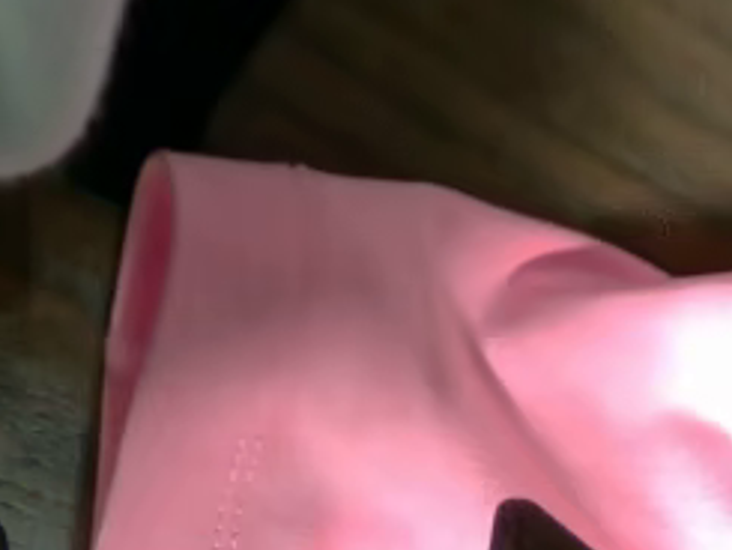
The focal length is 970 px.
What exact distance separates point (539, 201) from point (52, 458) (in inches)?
2.95

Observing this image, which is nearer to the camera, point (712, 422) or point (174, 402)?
point (174, 402)

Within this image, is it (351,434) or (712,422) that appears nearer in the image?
(351,434)

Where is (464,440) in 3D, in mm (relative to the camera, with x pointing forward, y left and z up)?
(139, -13, -23)

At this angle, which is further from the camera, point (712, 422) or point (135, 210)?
point (712, 422)

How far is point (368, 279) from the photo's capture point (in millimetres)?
130

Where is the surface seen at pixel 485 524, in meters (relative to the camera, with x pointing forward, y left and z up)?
(0.142, -0.016, -0.035)

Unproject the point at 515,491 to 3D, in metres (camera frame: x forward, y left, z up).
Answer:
(0.143, -0.020, -0.030)

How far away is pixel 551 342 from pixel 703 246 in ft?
0.102

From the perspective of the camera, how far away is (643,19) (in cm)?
14.1

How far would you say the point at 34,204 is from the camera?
11.3 centimetres

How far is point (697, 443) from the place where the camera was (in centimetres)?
15.4

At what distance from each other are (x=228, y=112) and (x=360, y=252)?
2.6 cm

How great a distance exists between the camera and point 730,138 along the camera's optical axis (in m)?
0.151

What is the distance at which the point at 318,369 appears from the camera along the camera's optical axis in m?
0.130

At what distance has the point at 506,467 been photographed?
0.466 ft

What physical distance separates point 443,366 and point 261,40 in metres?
0.050

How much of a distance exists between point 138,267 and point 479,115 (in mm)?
50

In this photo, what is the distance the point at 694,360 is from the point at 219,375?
7.0cm

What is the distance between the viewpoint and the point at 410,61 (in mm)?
128

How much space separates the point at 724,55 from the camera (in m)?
0.147
